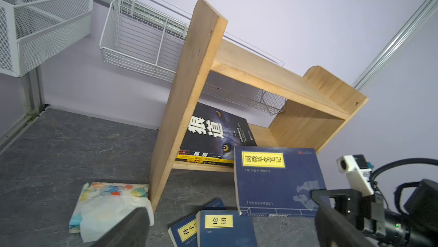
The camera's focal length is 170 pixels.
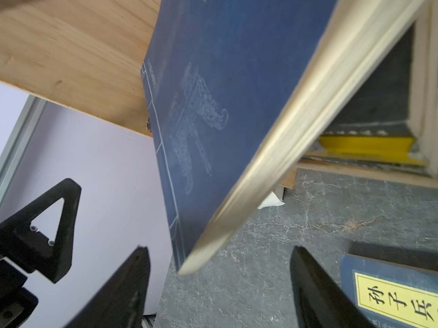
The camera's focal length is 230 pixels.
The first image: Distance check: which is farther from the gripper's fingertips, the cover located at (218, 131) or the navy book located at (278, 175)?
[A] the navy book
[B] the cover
B
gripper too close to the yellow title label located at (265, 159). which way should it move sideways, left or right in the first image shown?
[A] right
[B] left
B
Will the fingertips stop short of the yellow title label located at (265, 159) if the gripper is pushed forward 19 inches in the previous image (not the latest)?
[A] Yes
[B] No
B
